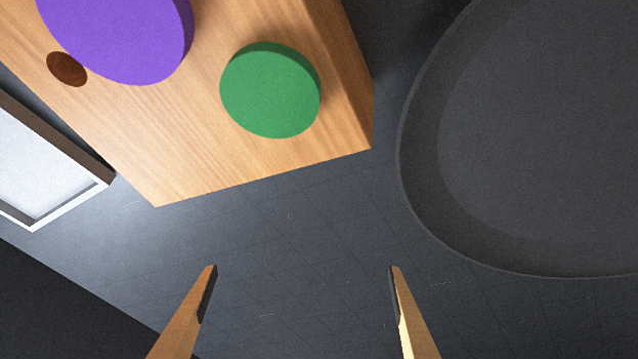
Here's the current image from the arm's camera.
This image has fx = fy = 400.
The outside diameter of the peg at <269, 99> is 1.5 inches.
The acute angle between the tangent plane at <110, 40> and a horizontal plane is 0 deg.
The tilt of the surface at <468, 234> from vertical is 64 deg.
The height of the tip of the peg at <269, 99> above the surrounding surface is 0.3 inches.
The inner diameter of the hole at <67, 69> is 0.6 inches.
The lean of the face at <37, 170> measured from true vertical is 90 deg.
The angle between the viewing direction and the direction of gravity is 45 deg.
